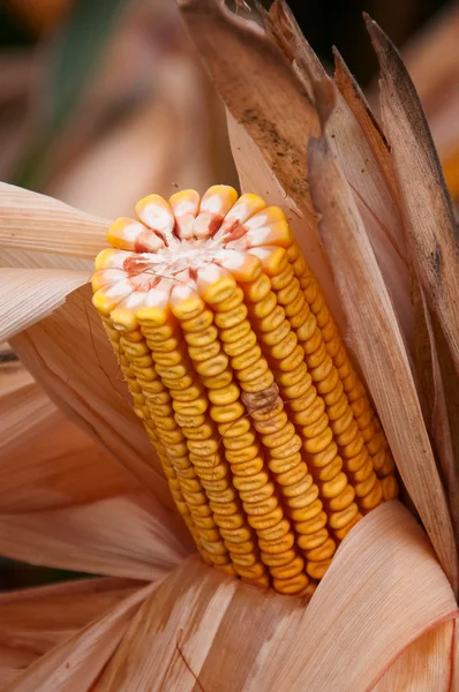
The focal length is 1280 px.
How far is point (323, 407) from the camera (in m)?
0.322
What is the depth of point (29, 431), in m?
0.393
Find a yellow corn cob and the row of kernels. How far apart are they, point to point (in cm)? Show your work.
Yellow corn cob: pixel (241, 383), depth ~ 31.0 cm
Row of kernels: pixel (288, 436), depth ~ 31.9 cm
Difference across the image ~ 1.8 cm
Depth difference = 31.9 - 31.0 = 0.9 cm
Distance = sqrt(difference across the image**2 + depth difference**2) = sqrt(1.8**2 + 0.9**2) = 2.0 cm
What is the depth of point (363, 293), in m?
0.305
